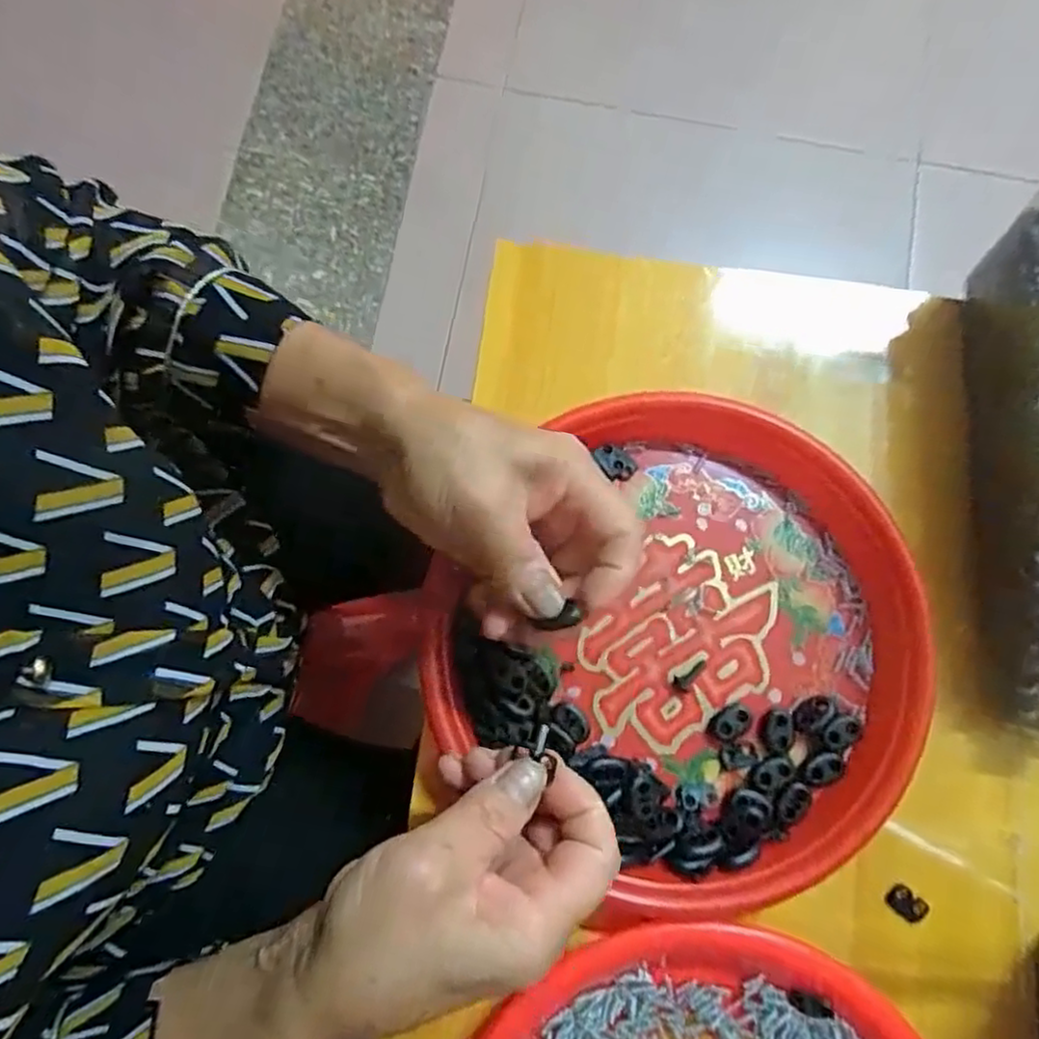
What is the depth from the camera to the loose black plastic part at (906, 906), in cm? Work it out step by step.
Opposite edges: (888, 889), (924, 919)
Physical size parallel to the image plane ≈ 2.2 cm
Size in pixels = sqrt((924 - 888)^2 + (919 - 889)^2) = 47 px
Focal length ≈ 680 px
Depth = focal length * physical size / size in pixels = 680 * 2.2 / 47 = 31.8 cm
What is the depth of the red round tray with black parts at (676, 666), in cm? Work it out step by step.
Opposite edges: (679, 393), (679, 921)
Physical size parallel to the image plane ≈ 25.7 cm
Size in pixels = 921 - 393 = 528 px
Depth = focal length * physical size / size in pixels = 680 * 25.7 / 528 = 33.1 cm
